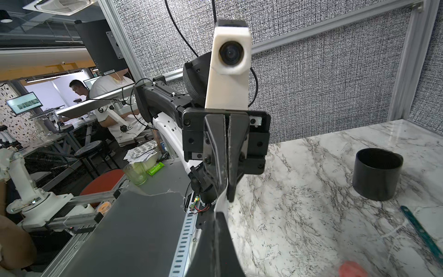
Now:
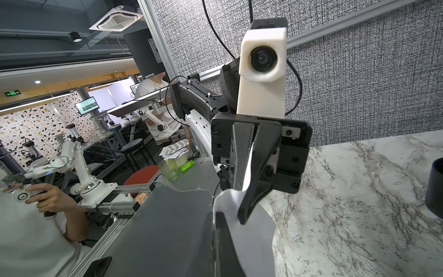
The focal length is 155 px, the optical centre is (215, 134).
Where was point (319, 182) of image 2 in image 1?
[278, 175]
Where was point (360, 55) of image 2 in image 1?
[308, 65]
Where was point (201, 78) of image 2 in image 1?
[168, 78]
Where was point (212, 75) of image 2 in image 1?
[180, 76]
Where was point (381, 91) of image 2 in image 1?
[323, 95]
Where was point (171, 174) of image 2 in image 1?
[138, 179]
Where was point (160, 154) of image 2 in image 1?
[125, 158]
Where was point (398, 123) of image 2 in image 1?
[335, 122]
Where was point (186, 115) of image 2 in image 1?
[154, 119]
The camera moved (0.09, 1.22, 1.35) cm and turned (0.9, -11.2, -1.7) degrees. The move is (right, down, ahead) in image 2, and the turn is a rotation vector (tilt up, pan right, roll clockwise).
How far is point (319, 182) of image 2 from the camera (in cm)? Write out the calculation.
Same point in image 1: (278, 175)
Lens distortion: small
With the camera's turn undone = (278, 175) rotated by (-0.9, 11.2, 1.7) degrees = (316, 185)
Shift in x = 316 - 319 = -3 px, too small to triangulate
Depth by eye ≈ 49.9 cm
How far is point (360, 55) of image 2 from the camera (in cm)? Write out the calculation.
Same point in image 1: (308, 65)
Lens distortion: small, but non-square pixels can throw off triangulation
Depth by eye ≈ 54.4 cm
